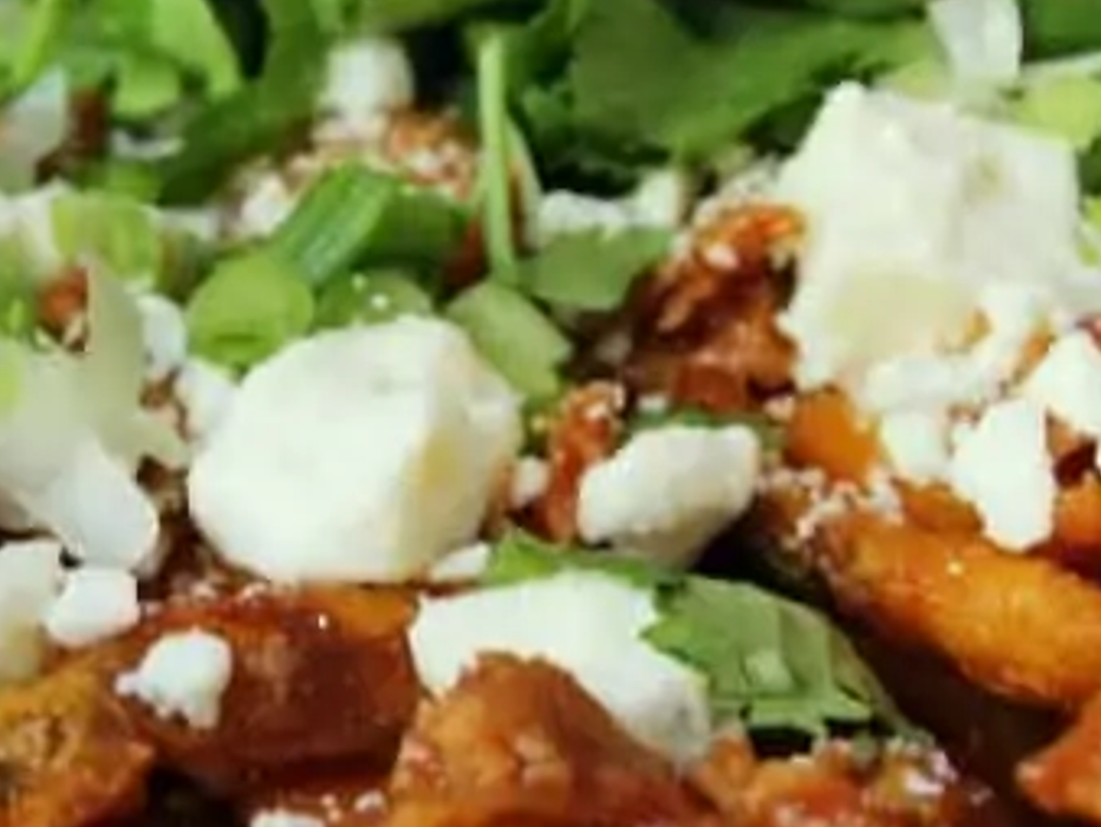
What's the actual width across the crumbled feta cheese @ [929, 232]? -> About 1.8 centimetres across.
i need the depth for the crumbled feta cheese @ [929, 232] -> Depth: 50.9 centimetres.
